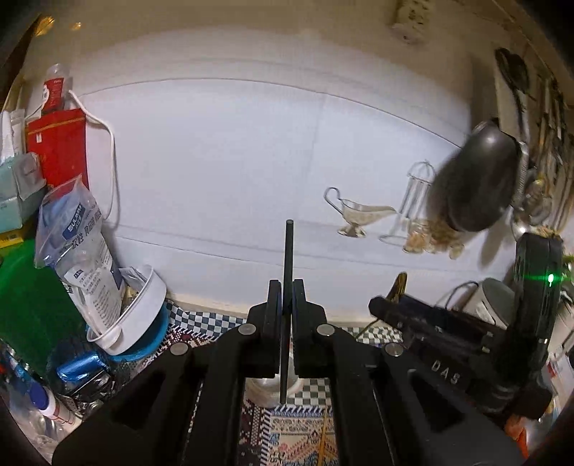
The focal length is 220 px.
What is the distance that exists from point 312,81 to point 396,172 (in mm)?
190

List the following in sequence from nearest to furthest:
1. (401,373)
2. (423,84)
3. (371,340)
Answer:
(401,373) → (423,84) → (371,340)

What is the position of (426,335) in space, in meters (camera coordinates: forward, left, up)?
(0.108, -0.088, -0.066)

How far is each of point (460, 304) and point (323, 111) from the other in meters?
0.658

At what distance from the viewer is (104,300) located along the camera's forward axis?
234mm

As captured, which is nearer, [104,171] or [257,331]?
[257,331]

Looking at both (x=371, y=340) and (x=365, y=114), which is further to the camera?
(x=371, y=340)

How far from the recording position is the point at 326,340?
0.073m

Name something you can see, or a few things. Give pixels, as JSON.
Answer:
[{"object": "black stick", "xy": [288, 251]}]

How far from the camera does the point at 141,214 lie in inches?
13.24

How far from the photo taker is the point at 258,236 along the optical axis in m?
0.365

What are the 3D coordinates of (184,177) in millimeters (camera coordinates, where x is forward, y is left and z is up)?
(310, 160, 83)

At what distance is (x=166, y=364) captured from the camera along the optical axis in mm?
55

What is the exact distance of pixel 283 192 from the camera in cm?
32.9

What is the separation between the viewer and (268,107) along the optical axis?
0.265m

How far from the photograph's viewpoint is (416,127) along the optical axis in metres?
0.274

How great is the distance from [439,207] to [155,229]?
1.736 ft

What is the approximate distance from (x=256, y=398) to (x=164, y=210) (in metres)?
0.350
